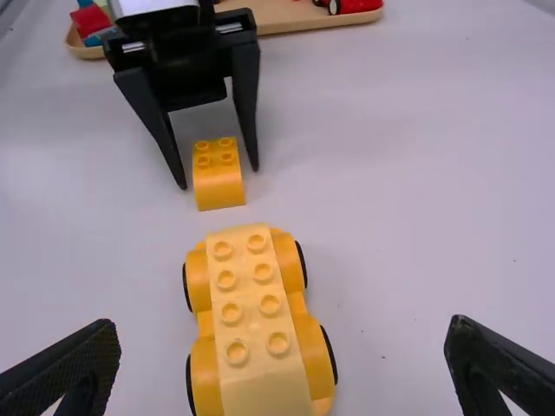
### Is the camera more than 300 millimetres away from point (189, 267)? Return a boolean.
false

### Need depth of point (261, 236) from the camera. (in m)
approximately 0.160 metres

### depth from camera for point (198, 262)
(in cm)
approximately 16.1 centimetres

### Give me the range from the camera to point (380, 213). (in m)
approximately 0.221 metres

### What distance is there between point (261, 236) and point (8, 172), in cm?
approximately 22.9 centimetres

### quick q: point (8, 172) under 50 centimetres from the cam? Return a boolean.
true

